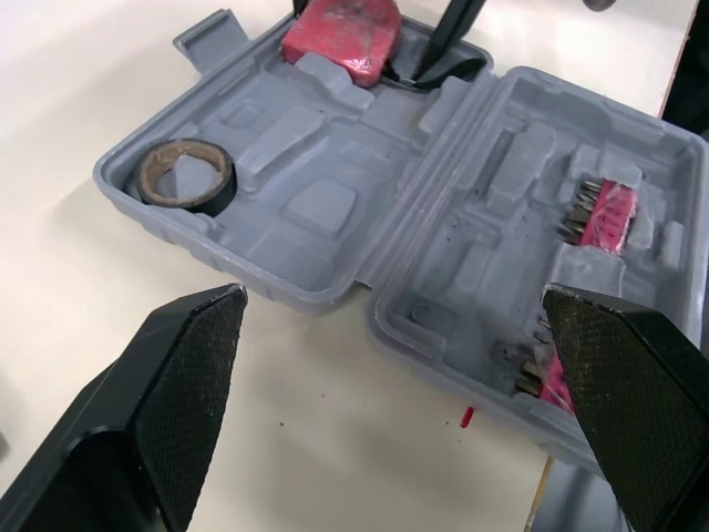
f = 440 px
width across the black tape roll = 4.5 centimetres
